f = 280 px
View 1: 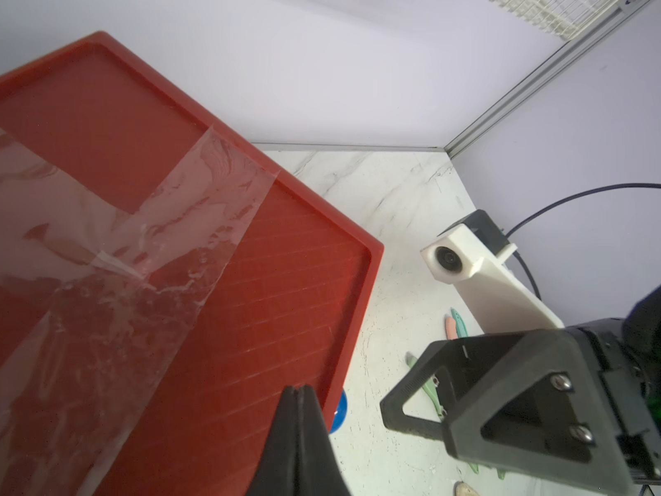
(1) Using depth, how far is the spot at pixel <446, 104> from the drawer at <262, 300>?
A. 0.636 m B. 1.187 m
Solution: A
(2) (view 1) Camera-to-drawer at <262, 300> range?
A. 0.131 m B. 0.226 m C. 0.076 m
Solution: A
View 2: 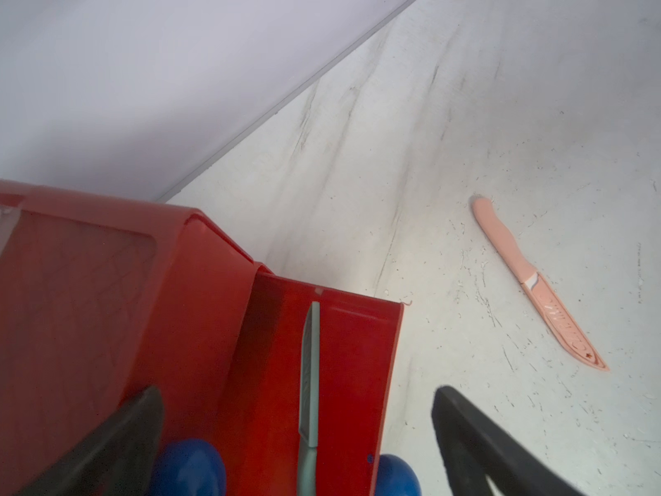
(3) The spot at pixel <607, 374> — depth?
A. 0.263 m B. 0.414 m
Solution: A
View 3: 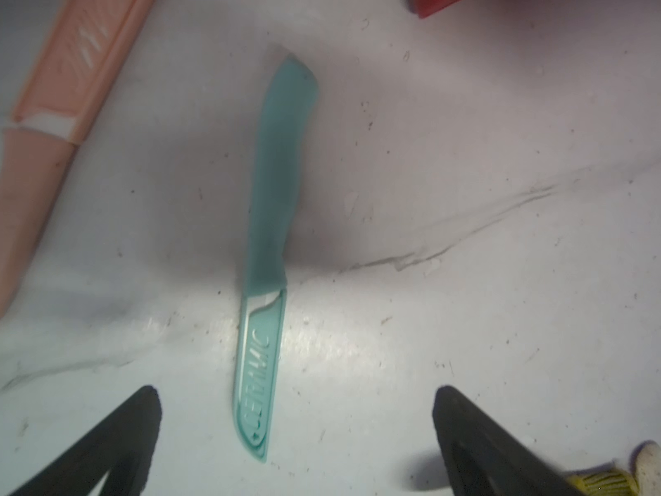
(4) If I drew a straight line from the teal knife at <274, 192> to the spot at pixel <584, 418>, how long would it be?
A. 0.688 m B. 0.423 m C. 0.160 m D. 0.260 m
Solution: D
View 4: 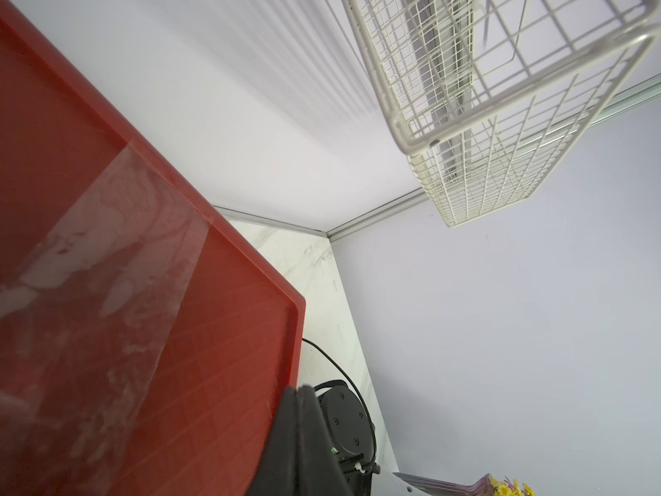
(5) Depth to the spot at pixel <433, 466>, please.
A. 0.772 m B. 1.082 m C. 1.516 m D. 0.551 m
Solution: A
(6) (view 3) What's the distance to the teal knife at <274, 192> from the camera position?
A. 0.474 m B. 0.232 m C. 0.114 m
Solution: C
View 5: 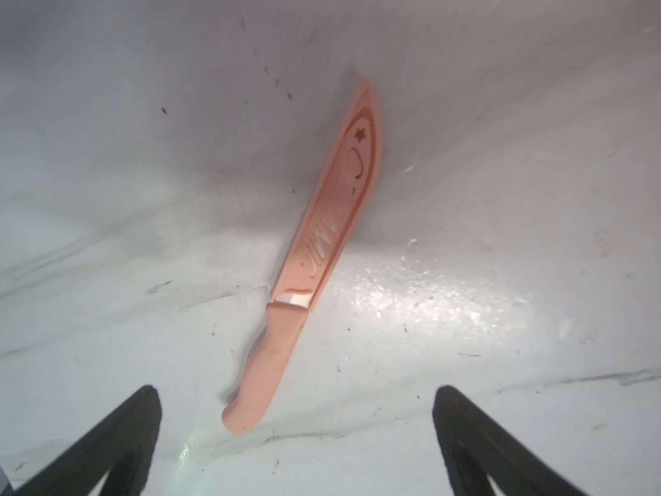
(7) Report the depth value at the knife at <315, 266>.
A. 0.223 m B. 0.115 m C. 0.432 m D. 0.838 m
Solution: B
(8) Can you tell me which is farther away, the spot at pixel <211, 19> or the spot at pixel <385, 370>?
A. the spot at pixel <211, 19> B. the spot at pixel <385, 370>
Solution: B
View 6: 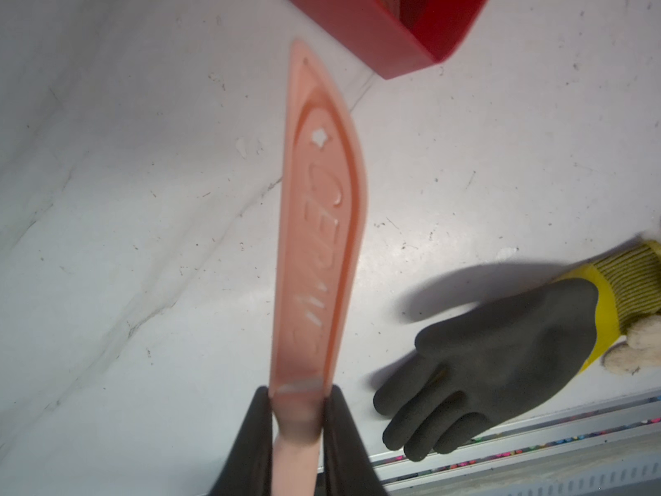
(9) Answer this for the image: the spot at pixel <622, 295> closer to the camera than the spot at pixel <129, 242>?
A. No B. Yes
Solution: A
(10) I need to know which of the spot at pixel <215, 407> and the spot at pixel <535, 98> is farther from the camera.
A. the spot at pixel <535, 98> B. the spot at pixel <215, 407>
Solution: B
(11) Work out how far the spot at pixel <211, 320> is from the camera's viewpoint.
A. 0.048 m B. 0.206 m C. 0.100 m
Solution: B
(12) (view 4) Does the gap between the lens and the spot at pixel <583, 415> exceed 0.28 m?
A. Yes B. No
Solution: A
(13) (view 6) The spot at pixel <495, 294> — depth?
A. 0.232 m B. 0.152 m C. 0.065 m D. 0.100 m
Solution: A
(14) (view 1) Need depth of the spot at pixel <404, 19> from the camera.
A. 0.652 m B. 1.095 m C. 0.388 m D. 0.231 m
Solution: C
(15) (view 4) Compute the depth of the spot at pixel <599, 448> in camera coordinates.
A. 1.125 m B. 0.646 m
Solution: B
